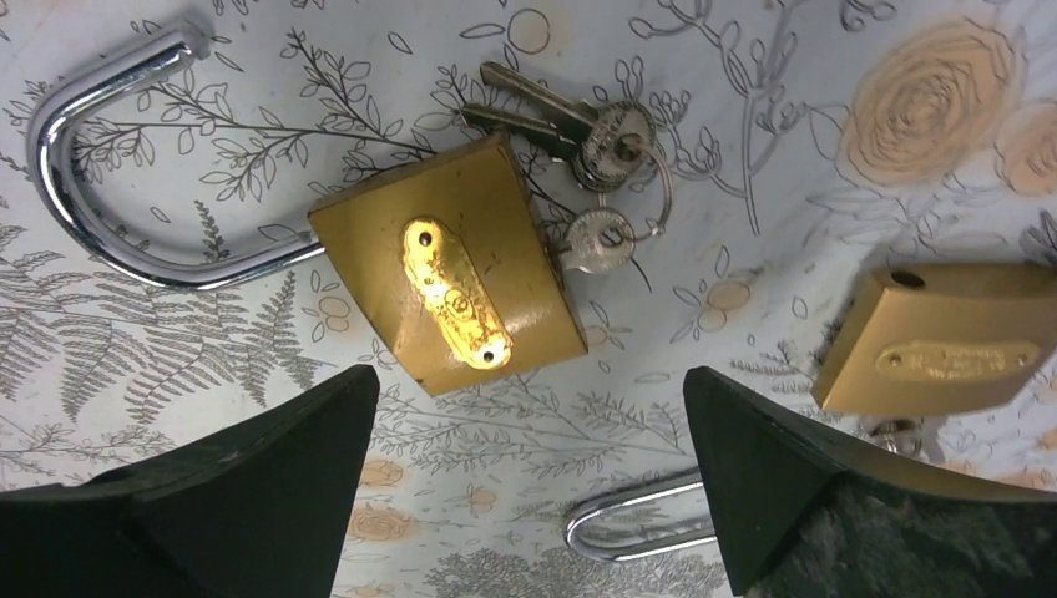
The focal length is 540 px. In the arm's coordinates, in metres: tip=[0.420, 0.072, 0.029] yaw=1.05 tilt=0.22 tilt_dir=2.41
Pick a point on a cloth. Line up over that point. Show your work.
Cloth: pixel (749, 76)
Spot straight below the gripper: (530, 361)
Offset right in the image ≈ 0.051 m
Offset up in the image ≈ 0.072 m
Image right, in the arm's axes = (cos(yaw), sin(yaw)) = (cos(1.05), sin(1.05)) = (0.498, 0.867)
Image up, in the arm's axes = (-sin(yaw), cos(yaw)) = (-0.867, 0.498)
Move = offset right × image right + offset up × image up = 0.051 × (0.498, 0.867) + 0.072 × (-0.867, 0.498) = (-0.037, 0.080) m
Goal = tip + move = (0.420, 0.072) + (-0.037, 0.080) = (0.383, 0.152) m
Length of the move = √((-0.037)² + 0.080²) = 0.088 m
Lined up already (within 0.02 m)? 0.088 ≥ 0.02, so no
